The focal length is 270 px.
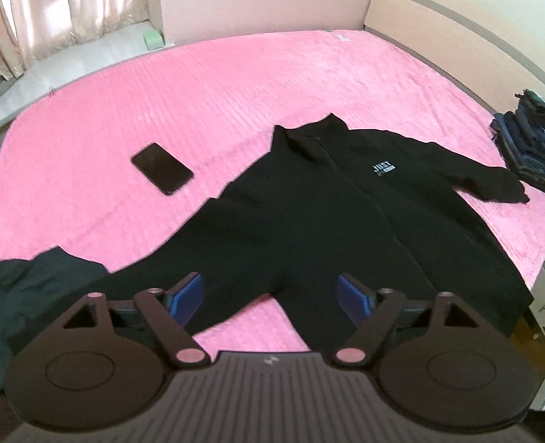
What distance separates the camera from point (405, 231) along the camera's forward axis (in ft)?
1.717

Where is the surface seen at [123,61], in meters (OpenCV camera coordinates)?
(-0.659, -0.710, 0.983)

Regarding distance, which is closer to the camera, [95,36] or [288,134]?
[288,134]

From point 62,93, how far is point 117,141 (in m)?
0.584

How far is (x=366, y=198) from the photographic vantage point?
55.8 centimetres

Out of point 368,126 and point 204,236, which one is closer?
point 204,236

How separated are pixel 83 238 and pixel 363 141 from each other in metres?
0.687

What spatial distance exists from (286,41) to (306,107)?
1.918ft

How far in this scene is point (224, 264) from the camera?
1.527ft

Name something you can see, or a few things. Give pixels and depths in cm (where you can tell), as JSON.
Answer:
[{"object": "black zip jacket", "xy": [350, 212], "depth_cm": 54.1}, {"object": "dark crumpled garment", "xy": [26, 296]}, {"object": "pink bed cover", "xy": [220, 98], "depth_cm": 78.6}, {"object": "black phone", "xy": [162, 168], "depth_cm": 61.4}]

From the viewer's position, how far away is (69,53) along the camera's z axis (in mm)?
1168

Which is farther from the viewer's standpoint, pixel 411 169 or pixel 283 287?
pixel 411 169

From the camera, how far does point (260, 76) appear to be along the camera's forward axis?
87.6cm

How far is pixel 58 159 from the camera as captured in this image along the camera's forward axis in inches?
25.09

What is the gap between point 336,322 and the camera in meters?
0.427

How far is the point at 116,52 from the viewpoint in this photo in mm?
1062

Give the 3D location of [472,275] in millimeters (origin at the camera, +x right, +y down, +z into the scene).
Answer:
(414, 111, 475)

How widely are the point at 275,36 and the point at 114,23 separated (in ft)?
3.485
